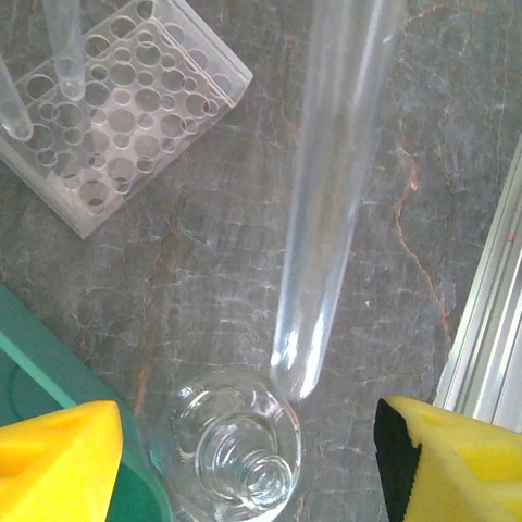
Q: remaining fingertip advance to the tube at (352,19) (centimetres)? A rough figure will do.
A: 30cm ahead.
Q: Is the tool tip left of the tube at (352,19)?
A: Yes.
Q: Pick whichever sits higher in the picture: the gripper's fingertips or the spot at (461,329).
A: The spot at (461,329) is higher in the picture.
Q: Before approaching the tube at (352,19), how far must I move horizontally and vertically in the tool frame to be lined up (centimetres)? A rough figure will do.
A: Go 8cm to the right and 10cm up.
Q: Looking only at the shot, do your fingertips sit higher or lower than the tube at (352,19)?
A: The fingertips are lower in the shot.
